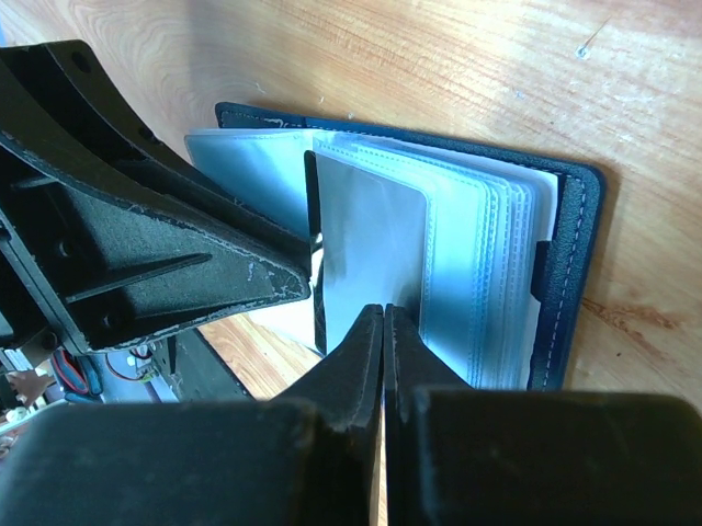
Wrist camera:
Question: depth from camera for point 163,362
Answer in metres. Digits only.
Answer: 0.408

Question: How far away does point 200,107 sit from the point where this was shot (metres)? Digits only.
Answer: 0.229

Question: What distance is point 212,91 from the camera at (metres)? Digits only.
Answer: 0.215

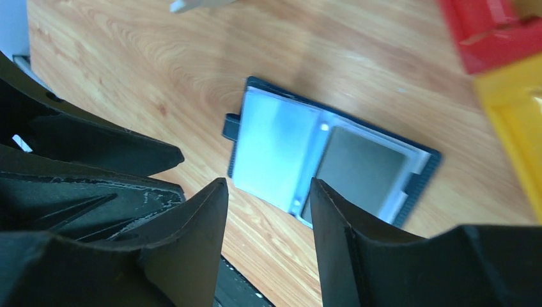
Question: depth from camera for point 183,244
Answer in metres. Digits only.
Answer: 0.074

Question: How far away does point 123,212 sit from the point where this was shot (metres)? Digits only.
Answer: 0.145

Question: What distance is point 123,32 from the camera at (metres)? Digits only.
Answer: 0.322

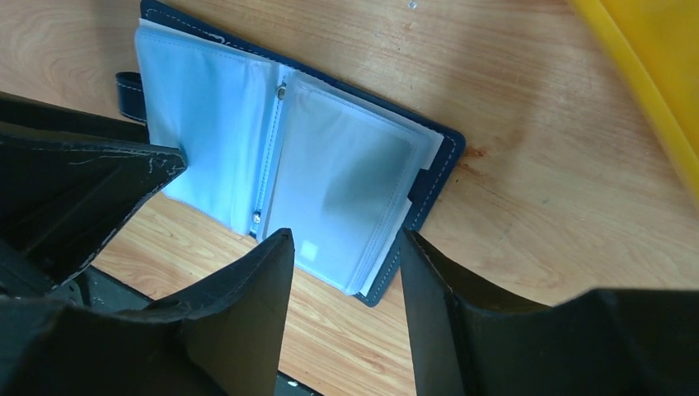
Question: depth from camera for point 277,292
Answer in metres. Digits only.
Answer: 0.117

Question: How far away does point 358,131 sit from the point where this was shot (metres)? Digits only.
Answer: 0.148

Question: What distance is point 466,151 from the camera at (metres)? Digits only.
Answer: 0.141

